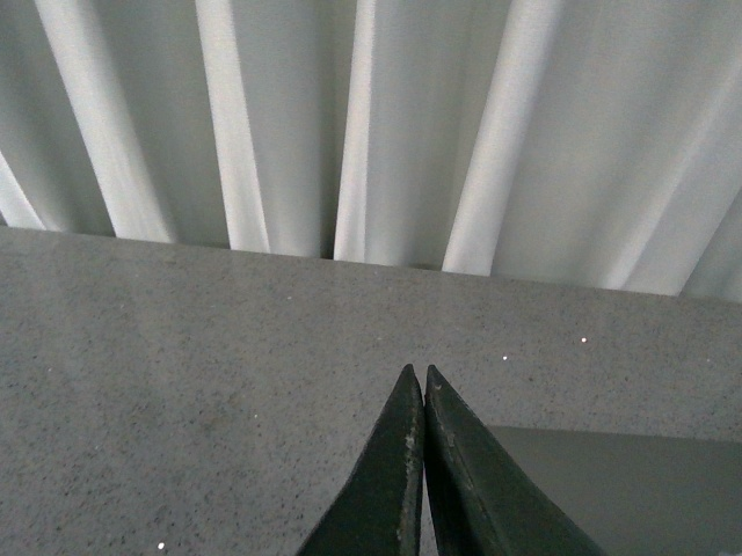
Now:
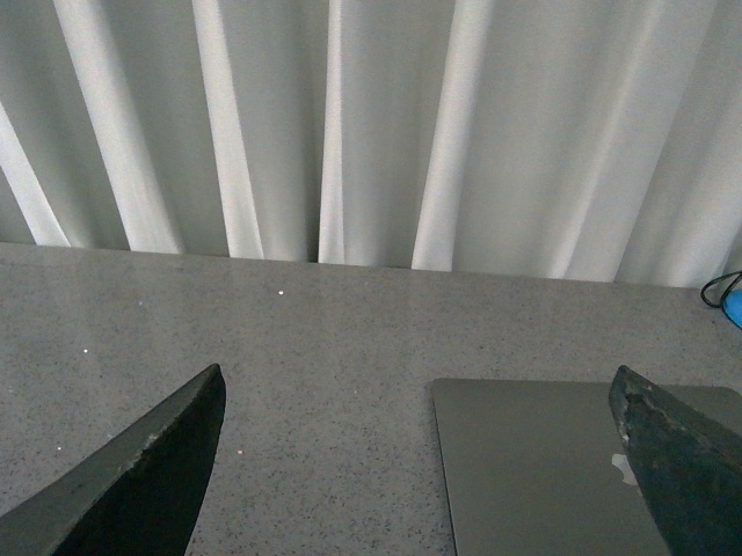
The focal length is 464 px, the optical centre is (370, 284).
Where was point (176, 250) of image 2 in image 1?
[168, 239]
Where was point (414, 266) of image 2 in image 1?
[446, 268]
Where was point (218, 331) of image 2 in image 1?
[212, 348]
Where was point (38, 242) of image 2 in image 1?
[9, 223]
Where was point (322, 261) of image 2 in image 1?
[339, 258]
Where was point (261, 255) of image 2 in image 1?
[267, 248]
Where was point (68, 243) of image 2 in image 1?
[43, 226]
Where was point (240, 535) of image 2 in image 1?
out of view
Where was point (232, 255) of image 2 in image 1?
[233, 247]
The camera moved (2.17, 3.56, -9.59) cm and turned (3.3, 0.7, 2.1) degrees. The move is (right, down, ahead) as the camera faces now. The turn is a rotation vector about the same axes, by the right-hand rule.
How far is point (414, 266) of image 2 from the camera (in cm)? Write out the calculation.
In image 1: (446, 268)
Lens distortion: small
With the camera's turn undone = (446, 268) rotated by (-3.3, -0.7, -2.1) degrees = (440, 292)
Disparity in x = 440 - 414 = 26 px
Pixels from centre = 440 - 370 = 70 px
Depth = (focal length · move right - pixels from centre · move ahead) / disparity = (464 · 2.17 - 70 · (-9.59)) / 26 = (1006.88 - (-671.3)) / 26 = 1678.18 / 26 = 64.5 cm
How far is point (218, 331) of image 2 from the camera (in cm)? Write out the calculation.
In image 1: (212, 348)
Lens distortion: small
With the camera's turn undone = (212, 348) rotated by (-3.3, -0.7, -2.1) degrees = (207, 382)
Disparity in y = 382 - 331 = 51 px
Pixels from centre = 382 - 284 = 98 px
Depth = (focal length · move down - pixels from centre · move ahead) / disparity = (464 · 3.56 - 98 · (-9.59)) / 51 = (1651.84 - (-939.82)) / 51 = 2591.66 / 51 = 50.8 cm
